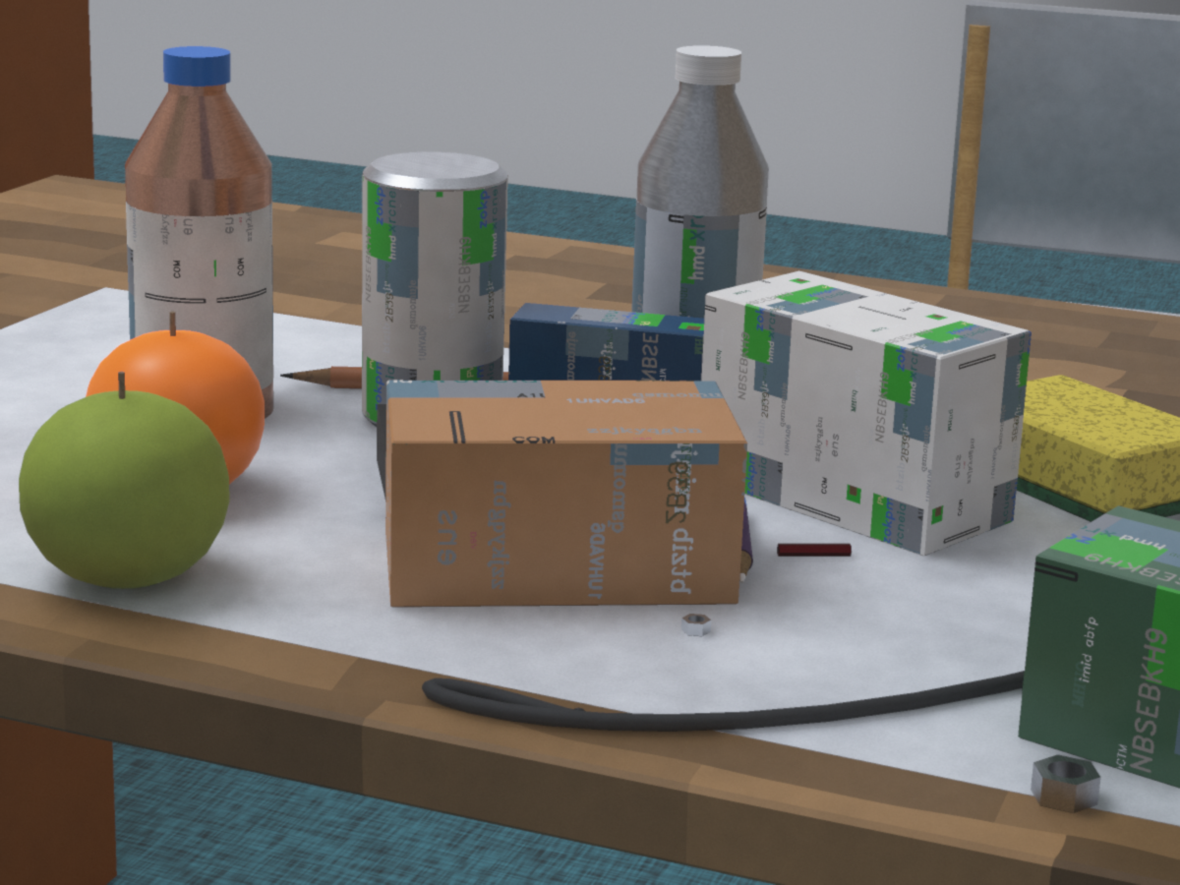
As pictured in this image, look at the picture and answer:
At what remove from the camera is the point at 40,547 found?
90.5 cm

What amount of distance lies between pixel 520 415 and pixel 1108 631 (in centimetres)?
25.1

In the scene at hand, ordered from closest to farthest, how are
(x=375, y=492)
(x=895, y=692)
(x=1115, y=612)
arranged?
1. (x=1115, y=612)
2. (x=895, y=692)
3. (x=375, y=492)

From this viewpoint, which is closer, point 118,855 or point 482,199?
point 482,199

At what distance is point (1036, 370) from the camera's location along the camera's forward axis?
1.248 meters

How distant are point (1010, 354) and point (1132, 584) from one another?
22.6cm

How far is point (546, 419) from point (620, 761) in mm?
174

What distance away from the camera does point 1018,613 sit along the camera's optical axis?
0.931 meters

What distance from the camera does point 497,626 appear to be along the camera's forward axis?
901 mm

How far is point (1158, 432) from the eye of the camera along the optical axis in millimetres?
1042

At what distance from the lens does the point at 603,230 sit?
5.479 m

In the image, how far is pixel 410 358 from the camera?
1092 millimetres

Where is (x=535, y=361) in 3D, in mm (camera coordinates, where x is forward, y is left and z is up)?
(1074, 24, 36)

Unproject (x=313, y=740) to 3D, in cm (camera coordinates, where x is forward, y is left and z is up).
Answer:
(83.1, 9.6, -10.3)

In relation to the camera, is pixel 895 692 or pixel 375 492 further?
pixel 375 492

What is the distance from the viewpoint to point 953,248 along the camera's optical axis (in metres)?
3.217

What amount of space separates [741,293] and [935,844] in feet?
1.138

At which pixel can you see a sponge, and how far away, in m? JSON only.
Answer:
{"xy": [1097, 450], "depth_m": 1.020}
